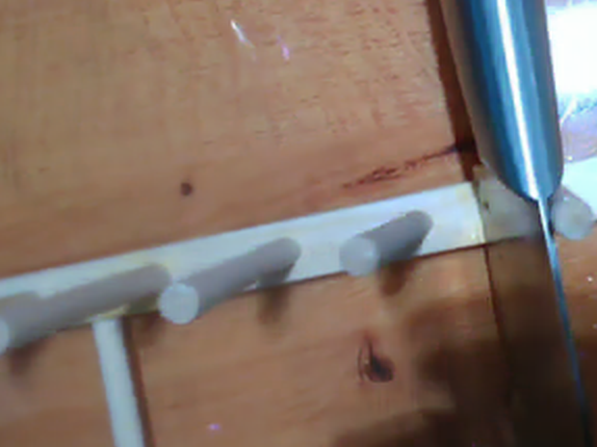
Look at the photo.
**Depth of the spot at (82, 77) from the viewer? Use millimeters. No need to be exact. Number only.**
326

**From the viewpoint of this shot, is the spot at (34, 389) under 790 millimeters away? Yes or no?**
yes

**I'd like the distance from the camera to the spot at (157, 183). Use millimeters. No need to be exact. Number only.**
321

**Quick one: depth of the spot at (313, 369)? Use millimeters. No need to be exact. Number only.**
310

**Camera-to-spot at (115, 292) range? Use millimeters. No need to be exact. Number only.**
312

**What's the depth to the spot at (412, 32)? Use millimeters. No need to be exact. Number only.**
299

